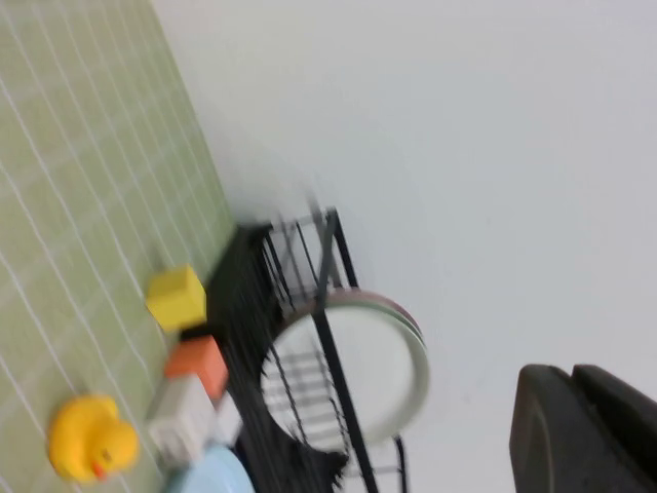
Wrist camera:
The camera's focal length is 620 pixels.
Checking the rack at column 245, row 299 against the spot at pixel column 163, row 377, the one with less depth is the spot at pixel column 163, row 377.
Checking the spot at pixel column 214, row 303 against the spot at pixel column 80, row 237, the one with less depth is the spot at pixel column 80, row 237.
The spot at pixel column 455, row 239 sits 32.6 inches from the camera.
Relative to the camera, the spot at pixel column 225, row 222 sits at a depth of 29.5 inches.
